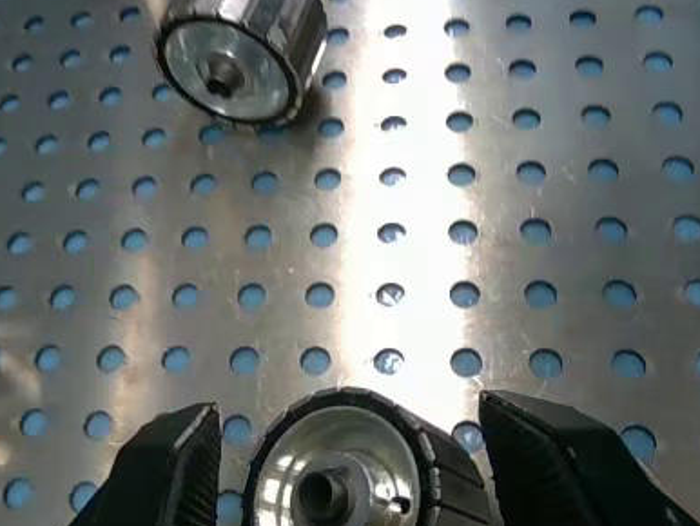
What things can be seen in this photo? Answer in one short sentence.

Two roller-like cylinders, a perforated metal sheet and two black gripper fingers are in view.

What's the depth of pixel (182, 398) in this frame?

The camera is 15.1cm from pixel (182, 398).

Find the distance between the roller at (358, 501) and the camera.

About 10.1cm.

Estimate the depth separation of pixel (495, 29) relative to pixel (69, 345).

Roughly 2.7cm farther from the camera.

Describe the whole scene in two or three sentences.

Two cylindrical parts with shiny metal ends and dark rims lie on a perforated metal surface, with blue showing through the holes. One is near the top left and the other is at the bottom centre, between two black gripper fingers. A bright reflection runs down the metal.

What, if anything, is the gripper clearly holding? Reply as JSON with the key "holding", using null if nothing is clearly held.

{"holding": null}

